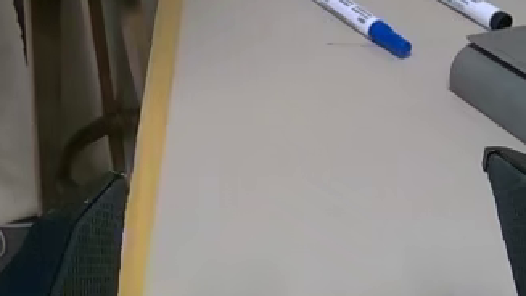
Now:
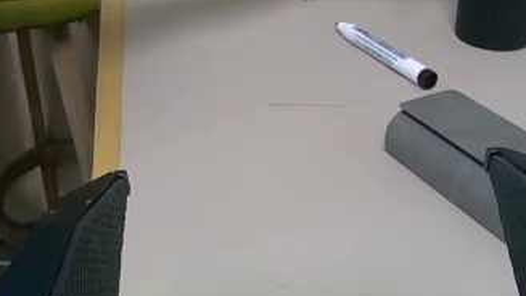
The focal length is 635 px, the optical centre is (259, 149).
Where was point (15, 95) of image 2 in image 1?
[86, 64]
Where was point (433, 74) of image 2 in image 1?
[507, 17]
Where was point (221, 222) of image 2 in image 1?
[271, 151]
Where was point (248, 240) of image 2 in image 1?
[298, 168]
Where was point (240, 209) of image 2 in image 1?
[292, 140]
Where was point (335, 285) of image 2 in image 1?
[388, 214]
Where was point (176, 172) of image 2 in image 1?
[228, 104]
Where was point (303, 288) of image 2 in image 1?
[353, 216]
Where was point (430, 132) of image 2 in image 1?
[500, 66]
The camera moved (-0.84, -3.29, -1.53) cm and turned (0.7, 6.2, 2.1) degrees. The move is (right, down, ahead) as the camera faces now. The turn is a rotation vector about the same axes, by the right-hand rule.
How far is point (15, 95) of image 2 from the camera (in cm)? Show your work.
Match in image 1: (86, 64)
Lens distortion: small
With the camera's turn undone = (86, 64) rotated by (-0.7, -6.2, -2.1) degrees = (7, 77)
Parallax in y = 77 − 95 = -18 px
Pixels from centre = 77 − 149 = -72 px
Depth = (focal length × move down − pixels from centre × move ahead) / parallax = (635 × (-3.29) − (-72) × (-1.53)) / (-18) = (-2089.15 − 110.16) / (-18) = -2199.31 / (-18) = 122.2 cm
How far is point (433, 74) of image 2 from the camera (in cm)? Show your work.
Match in image 1: (507, 17)
Lens distortion: small
With the camera's turn undone = (507, 17) rotated by (-0.7, -6.2, -2.1) degrees = (426, 22)
Parallax in y = 22 − 74 = -52 px
Pixels from centre = 22 − 149 = -127 px
Depth = (focal length × move down − pixels from centre × move ahead) / parallax = (635 × (-3.29) − (-127) × (-1.53)) / (-52) = (-2089.15 − 194.31) / (-52) = -2283.46 / (-52) = 43.9 cm
